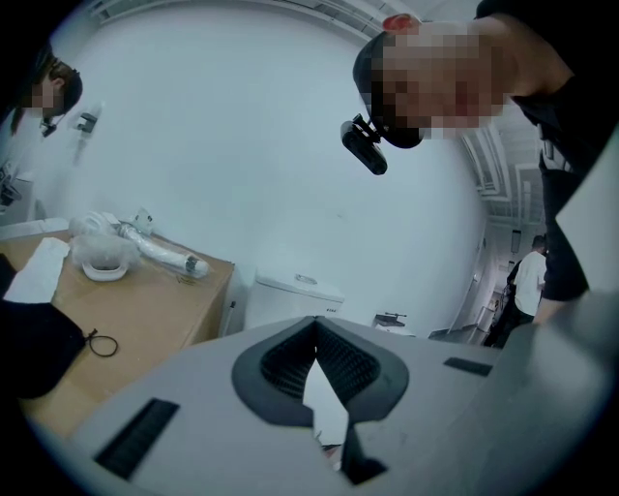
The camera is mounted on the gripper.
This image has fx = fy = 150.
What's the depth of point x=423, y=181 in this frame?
Roughly 92.6 centimetres.
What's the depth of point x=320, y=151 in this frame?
Roughly 65.7 centimetres.
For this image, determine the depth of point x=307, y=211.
Roughly 68.2 centimetres.
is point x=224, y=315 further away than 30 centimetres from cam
Yes.
